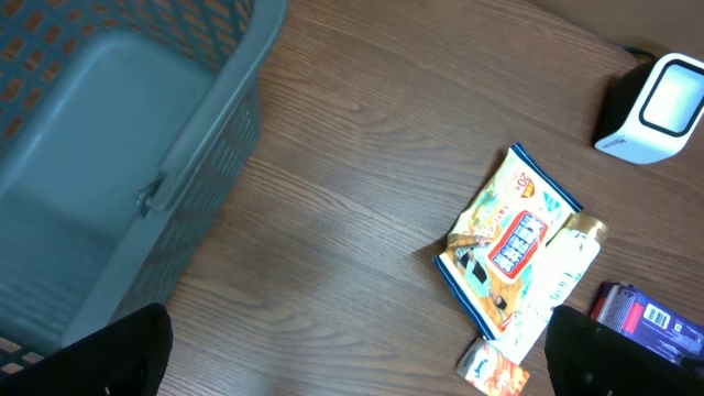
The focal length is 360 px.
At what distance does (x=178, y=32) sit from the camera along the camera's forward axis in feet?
1.200

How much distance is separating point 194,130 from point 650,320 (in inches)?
21.76

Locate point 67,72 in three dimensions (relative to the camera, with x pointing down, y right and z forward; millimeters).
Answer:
(-146, -328, 407)

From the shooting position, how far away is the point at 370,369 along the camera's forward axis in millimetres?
454

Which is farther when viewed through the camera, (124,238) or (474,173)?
(474,173)

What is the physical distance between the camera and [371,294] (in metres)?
0.462

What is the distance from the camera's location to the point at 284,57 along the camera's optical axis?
1.556 feet

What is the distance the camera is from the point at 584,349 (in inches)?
3.07

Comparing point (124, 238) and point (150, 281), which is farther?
point (150, 281)

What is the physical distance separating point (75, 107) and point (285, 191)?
0.858 feet

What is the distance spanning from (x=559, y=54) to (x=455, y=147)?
8.56 inches

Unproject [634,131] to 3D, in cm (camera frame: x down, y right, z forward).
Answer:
(-8.7, 36.1, 45.5)

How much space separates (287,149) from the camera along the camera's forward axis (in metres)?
0.465

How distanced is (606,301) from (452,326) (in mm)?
208

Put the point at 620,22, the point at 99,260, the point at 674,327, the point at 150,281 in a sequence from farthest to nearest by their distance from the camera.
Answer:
1. the point at 620,22
2. the point at 674,327
3. the point at 99,260
4. the point at 150,281

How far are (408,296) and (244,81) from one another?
14.12 inches

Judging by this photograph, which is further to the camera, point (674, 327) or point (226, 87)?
point (674, 327)

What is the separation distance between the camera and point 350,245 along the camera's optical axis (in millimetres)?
464

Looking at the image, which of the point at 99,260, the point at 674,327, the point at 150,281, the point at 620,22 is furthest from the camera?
the point at 620,22

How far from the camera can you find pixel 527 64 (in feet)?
1.684

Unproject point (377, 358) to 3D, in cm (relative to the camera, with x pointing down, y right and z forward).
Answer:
(20.3, 3.1, 45.6)

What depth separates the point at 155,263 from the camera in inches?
10.70

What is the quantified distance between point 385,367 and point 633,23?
22.75 inches
